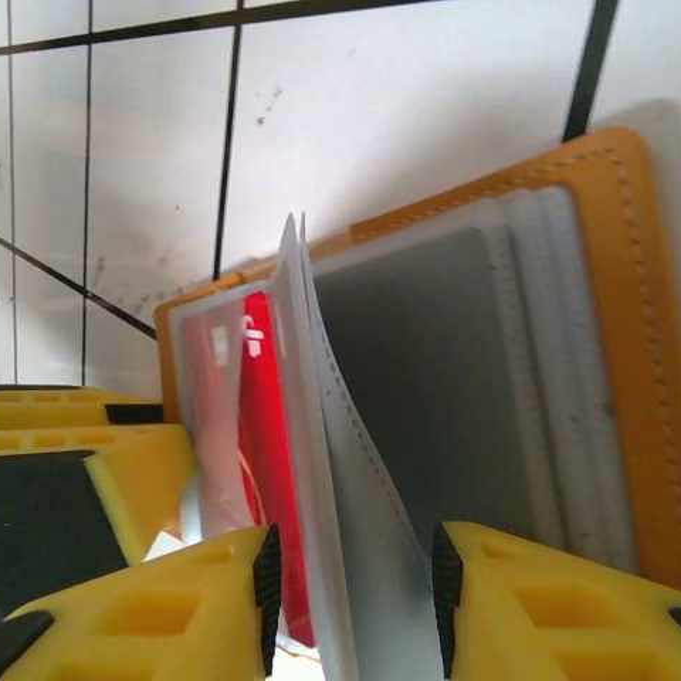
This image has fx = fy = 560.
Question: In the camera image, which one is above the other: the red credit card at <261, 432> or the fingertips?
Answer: the red credit card at <261, 432>

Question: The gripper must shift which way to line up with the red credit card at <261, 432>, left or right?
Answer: left

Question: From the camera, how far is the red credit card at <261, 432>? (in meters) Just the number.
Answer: 0.140

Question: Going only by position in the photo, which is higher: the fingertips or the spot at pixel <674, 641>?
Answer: the fingertips

